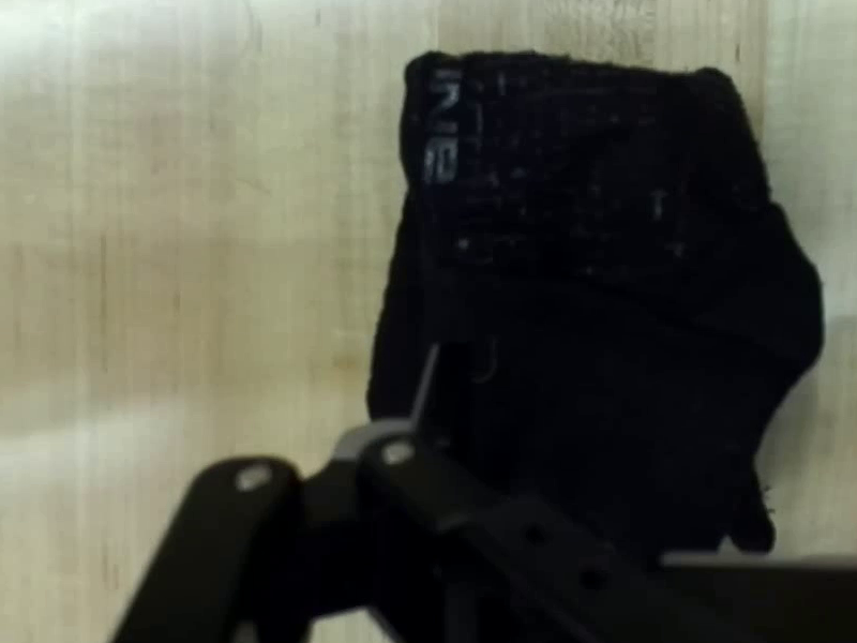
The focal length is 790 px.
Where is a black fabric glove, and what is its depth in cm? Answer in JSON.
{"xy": [599, 255], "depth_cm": 15.7}
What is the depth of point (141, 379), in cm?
20.7
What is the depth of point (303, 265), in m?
0.200
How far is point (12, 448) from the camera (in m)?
0.212
